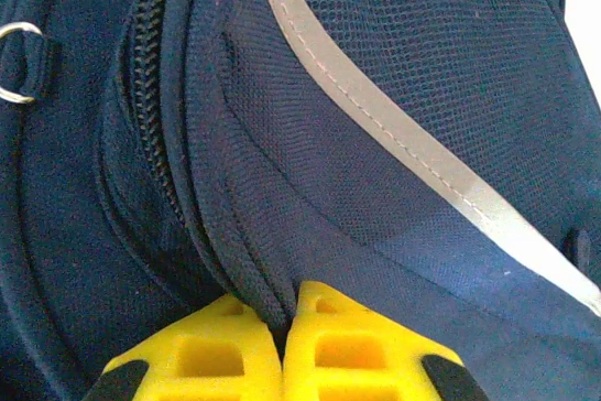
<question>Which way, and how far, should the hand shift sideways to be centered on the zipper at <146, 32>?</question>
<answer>0.023m left</answer>
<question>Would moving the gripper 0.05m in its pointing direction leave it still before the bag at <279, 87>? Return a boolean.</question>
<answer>false</answer>
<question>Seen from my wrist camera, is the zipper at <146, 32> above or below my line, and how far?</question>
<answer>0.059m up</answer>
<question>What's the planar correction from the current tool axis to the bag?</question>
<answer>0.001m left, 0.044m up</answer>
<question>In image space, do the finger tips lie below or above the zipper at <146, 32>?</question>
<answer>below</answer>
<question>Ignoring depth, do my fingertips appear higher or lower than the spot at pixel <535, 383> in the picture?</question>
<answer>higher</answer>
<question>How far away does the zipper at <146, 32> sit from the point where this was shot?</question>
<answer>around 0.070m</answer>
